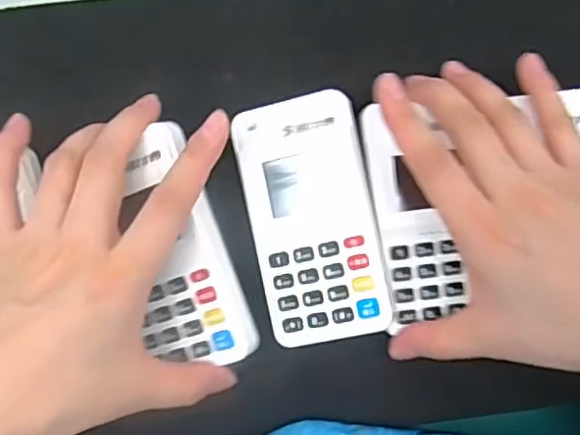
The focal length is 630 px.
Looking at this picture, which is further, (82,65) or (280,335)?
(82,65)

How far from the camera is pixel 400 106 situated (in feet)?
0.945

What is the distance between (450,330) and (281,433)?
10.0 cm

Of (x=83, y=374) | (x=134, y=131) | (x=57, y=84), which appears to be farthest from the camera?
(x=57, y=84)

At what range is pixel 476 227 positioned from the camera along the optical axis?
0.903ft

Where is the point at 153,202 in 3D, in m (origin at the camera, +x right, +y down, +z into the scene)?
(-0.059, -0.006, 0.279)

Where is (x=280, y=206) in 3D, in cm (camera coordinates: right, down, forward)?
(-0.5, -0.5, 32.3)

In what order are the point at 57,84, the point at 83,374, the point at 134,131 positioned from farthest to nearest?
the point at 57,84 > the point at 134,131 > the point at 83,374

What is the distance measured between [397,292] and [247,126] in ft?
0.380

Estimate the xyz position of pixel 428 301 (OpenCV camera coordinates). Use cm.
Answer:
(7.2, 4.4, 32.5)

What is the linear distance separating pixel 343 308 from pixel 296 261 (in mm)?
34

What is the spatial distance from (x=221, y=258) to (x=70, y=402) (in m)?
0.096

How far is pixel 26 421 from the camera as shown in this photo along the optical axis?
24.3cm

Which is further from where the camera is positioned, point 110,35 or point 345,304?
point 110,35

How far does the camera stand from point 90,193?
282 millimetres

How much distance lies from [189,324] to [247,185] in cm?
7.6

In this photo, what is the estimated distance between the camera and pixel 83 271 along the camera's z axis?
26.9 centimetres

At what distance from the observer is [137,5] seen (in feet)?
1.848

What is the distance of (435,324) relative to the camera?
0.305 m

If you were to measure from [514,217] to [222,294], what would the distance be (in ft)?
0.466

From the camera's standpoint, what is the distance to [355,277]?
12.28 inches

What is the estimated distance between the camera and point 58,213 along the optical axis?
0.280 metres
